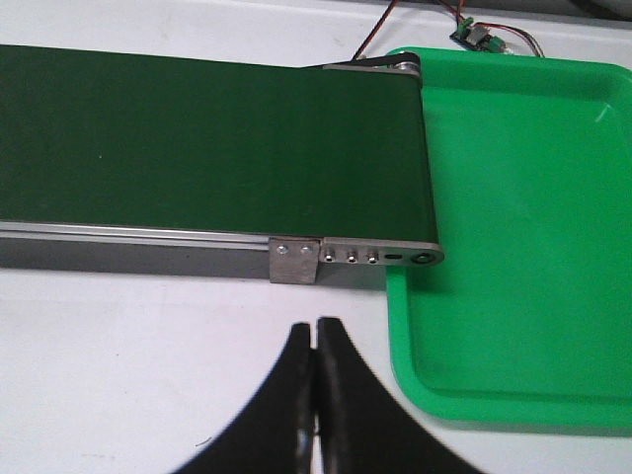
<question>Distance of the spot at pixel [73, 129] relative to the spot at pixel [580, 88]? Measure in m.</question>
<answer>Around 0.445 metres</answer>
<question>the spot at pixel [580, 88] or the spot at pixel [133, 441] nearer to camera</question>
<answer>The spot at pixel [133, 441]</answer>
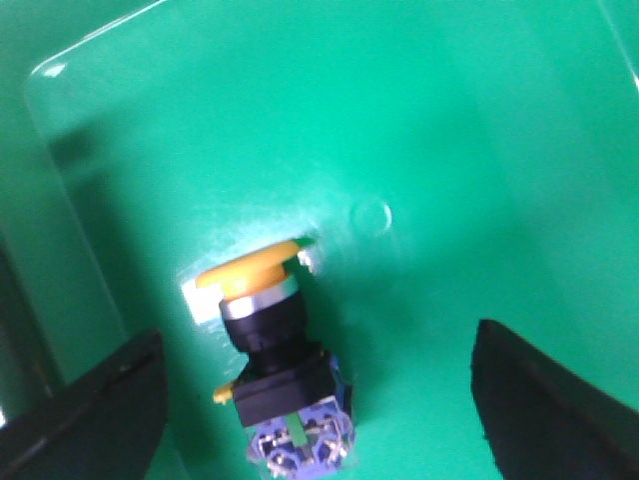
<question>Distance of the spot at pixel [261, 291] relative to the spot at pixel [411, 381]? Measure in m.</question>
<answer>Around 0.072 metres</answer>
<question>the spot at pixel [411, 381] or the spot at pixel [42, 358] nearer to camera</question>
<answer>The spot at pixel [42, 358]</answer>
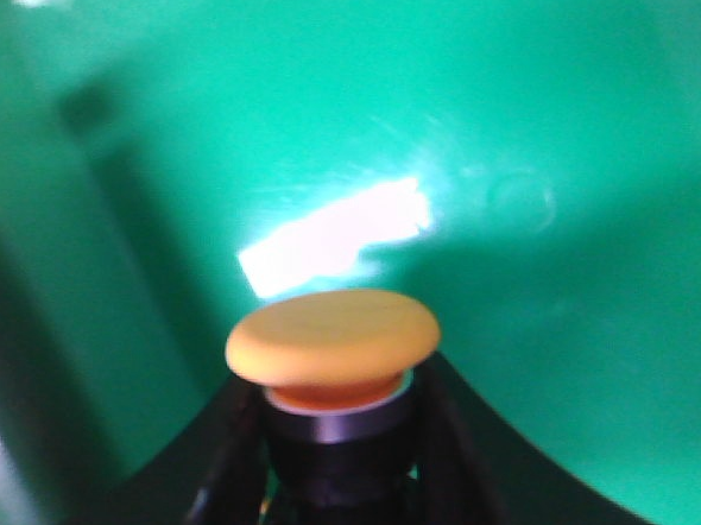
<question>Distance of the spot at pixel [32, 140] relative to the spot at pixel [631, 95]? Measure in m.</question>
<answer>Around 0.145 metres</answer>
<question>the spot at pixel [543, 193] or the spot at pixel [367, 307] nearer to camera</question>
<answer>The spot at pixel [367, 307]</answer>
